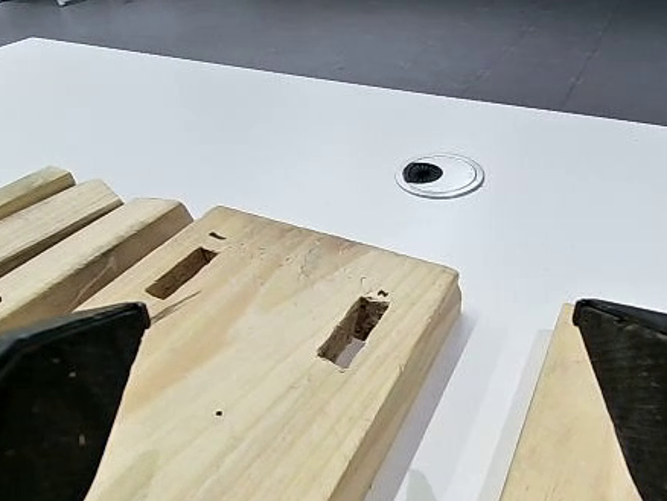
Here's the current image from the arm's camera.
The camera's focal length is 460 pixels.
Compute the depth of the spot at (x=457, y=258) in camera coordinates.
about 24.0 cm
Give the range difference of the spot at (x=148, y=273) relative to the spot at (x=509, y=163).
about -10.1 cm
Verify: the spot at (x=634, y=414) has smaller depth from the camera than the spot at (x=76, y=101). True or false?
true
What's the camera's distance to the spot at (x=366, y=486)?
about 14.1 cm
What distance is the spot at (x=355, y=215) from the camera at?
about 28.2 cm
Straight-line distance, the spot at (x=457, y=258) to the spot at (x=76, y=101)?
about 43.8 cm
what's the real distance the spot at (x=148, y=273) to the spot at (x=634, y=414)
about 19.2 cm
